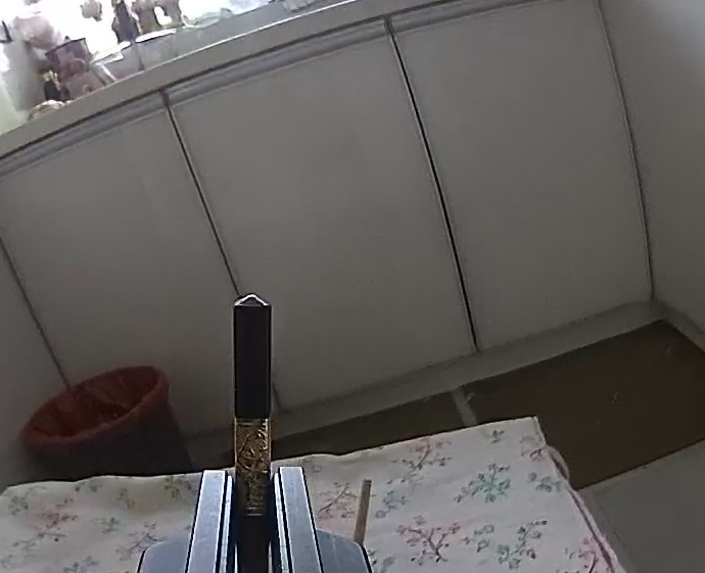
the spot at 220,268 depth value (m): 1.10
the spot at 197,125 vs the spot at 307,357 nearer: spot at 197,125
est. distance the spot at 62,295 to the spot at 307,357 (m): 0.48
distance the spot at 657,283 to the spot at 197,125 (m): 0.94
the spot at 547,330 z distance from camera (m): 1.22
